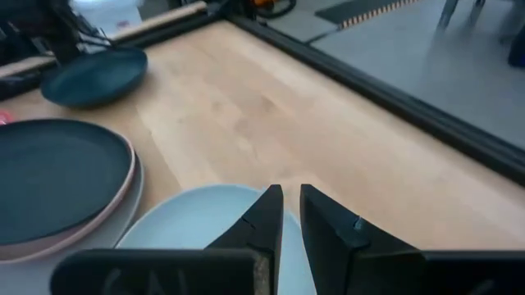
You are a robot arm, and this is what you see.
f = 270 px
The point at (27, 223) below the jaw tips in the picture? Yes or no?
Yes.

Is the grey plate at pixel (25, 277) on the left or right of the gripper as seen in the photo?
Looks like left.

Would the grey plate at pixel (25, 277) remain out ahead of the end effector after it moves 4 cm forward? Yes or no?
yes

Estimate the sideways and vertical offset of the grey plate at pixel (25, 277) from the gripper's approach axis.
Move the gripper 24.4 cm to the left and 15.3 cm down.

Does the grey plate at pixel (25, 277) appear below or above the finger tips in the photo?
In the photo, the grey plate at pixel (25, 277) is below the finger tips.

